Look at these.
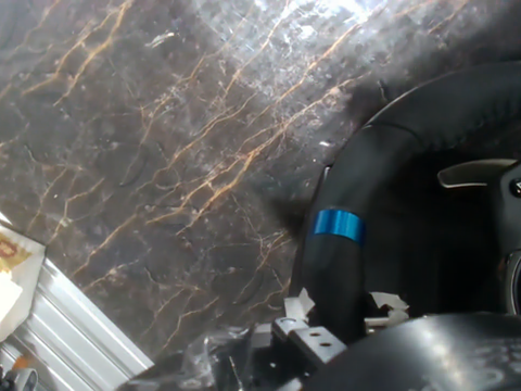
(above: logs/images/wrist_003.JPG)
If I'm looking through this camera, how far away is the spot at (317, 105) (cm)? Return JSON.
{"answer_cm": 37.5}
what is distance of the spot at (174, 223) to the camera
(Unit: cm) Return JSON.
{"answer_cm": 42.8}
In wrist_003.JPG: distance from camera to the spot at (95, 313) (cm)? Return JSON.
{"answer_cm": 47.2}
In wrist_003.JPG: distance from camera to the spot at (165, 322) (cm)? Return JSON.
{"answer_cm": 46.4}
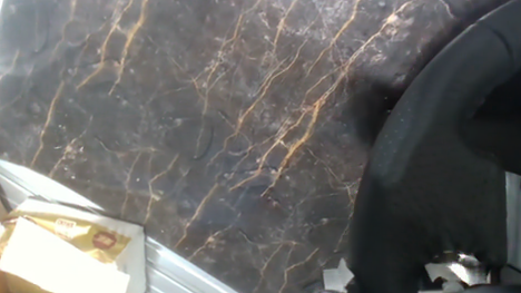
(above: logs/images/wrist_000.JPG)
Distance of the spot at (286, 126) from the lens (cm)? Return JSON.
{"answer_cm": 39.0}
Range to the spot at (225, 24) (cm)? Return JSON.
{"answer_cm": 36.3}
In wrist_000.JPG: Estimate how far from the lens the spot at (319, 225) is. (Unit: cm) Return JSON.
{"answer_cm": 43.0}
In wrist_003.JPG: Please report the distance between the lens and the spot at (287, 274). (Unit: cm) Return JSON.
{"answer_cm": 42.8}
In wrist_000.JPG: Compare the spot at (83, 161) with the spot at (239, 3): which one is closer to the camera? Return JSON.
{"answer": "spot at (239, 3)"}
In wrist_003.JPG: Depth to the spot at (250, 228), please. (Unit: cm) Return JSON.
{"answer_cm": 41.9}
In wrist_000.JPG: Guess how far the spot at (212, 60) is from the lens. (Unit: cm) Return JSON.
{"answer_cm": 38.0}
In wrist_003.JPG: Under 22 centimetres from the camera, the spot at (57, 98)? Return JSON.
{"answer": false}
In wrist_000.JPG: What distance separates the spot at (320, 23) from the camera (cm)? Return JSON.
{"answer_cm": 34.4}
